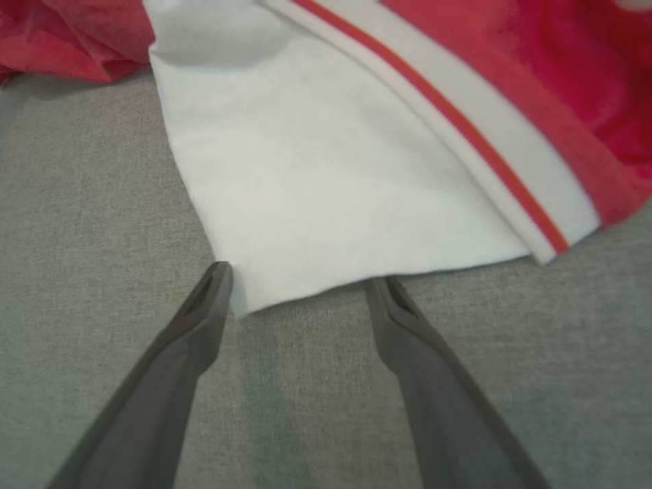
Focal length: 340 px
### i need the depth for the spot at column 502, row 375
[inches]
Its depth is about 3.5 inches.

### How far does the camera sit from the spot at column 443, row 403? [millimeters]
67 millimeters or so.

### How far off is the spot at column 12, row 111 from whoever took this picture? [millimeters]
It's 174 millimeters away.

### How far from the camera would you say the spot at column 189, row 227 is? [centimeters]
Maybe 12.1 centimeters.

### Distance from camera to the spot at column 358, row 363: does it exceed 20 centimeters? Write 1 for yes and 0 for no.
0

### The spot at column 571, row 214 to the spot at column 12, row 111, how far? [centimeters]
Roughly 27.1 centimeters in a straight line.

